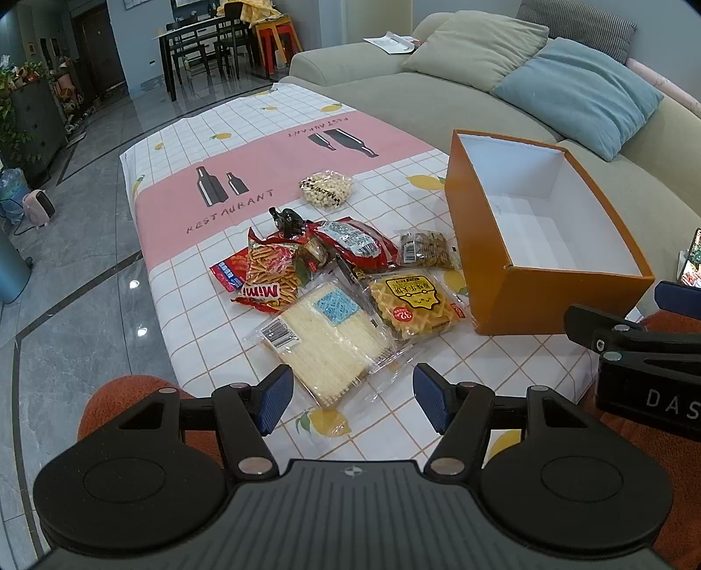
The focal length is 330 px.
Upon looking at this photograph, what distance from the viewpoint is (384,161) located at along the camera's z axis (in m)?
0.579

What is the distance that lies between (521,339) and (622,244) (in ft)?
0.636

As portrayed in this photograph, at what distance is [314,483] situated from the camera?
5.6cm

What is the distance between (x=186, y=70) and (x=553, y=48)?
4363mm

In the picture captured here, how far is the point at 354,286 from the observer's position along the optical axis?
1.245 ft

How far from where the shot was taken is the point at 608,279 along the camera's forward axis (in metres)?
0.255

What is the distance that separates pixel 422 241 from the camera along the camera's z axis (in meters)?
0.409

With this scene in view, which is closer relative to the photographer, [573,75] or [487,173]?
[487,173]

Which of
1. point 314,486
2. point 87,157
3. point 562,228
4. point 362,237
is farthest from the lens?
point 87,157

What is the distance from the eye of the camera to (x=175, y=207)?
20.69 inches

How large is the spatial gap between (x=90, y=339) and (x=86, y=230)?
736 mm

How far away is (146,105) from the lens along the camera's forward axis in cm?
252.3

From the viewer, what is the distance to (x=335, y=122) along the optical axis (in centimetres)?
70.6

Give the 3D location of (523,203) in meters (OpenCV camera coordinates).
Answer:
(0.297, -0.156, 0.492)

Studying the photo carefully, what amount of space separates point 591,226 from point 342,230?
0.363 metres

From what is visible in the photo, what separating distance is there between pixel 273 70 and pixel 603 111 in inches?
105.82

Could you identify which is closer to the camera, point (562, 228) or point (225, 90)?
point (562, 228)

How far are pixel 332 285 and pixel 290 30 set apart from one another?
2815 millimetres

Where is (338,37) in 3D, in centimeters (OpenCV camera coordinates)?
(-10.3, -207.2, 203.9)

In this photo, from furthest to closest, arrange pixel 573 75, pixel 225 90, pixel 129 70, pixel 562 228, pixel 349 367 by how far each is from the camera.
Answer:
pixel 129 70
pixel 225 90
pixel 573 75
pixel 562 228
pixel 349 367

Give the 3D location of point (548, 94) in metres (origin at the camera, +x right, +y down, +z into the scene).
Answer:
(0.549, -0.558, 0.661)

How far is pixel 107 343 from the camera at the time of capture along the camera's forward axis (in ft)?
2.657
